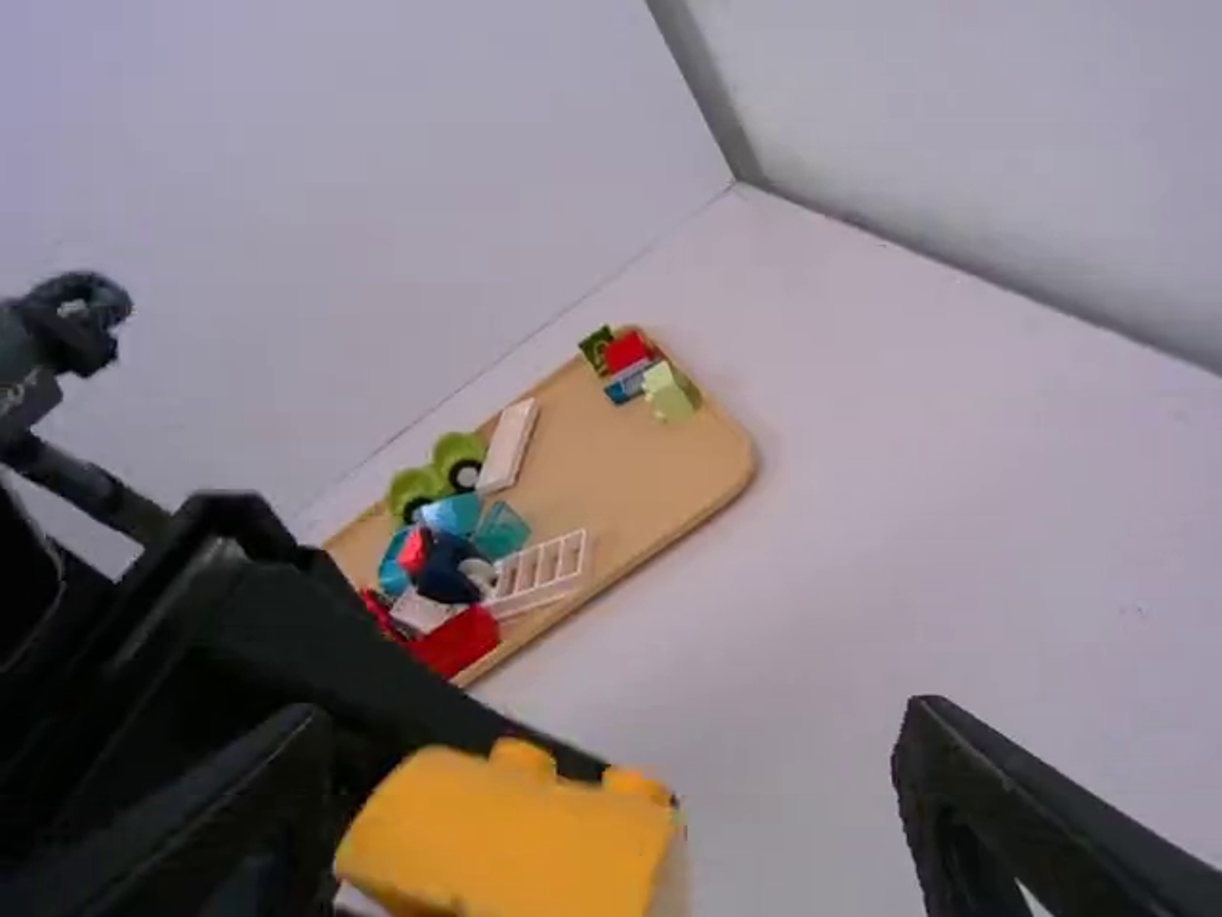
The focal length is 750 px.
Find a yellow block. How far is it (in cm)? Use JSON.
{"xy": [506, 841], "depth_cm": 7.6}
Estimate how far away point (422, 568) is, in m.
0.488
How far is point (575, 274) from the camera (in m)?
0.764
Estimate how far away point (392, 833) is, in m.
0.078
